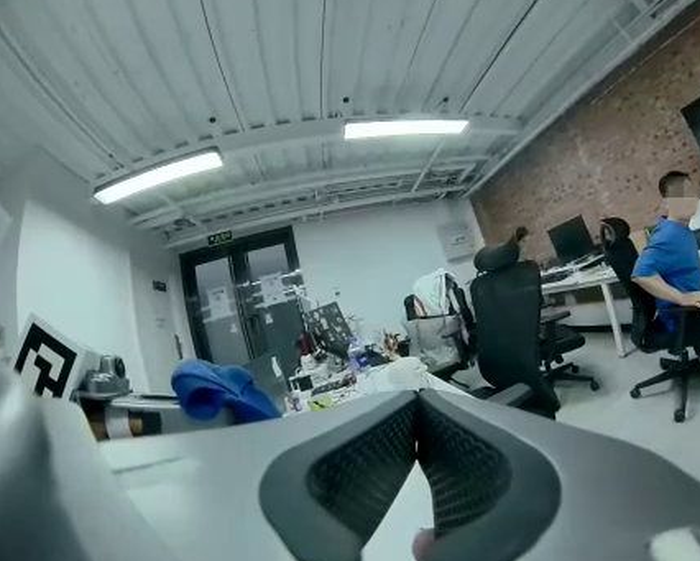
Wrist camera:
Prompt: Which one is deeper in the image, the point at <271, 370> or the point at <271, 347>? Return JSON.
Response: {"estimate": "point at <271, 347>"}

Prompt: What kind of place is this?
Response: An office or workspace

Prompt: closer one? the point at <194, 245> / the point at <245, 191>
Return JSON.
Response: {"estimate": "point at <245, 191>"}

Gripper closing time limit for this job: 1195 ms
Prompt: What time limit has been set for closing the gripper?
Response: 1195 ms

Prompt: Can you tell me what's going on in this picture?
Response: A wide-angle view of an office shows a gripper in front of a cluttered desk, with black office chairs, double doors at the back and a person in a blue shirt seated on the right.

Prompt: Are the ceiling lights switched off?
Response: No, they're on

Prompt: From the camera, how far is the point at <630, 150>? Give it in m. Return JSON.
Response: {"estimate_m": 1.19}

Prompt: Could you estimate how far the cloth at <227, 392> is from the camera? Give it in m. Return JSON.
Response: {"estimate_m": 0.21}

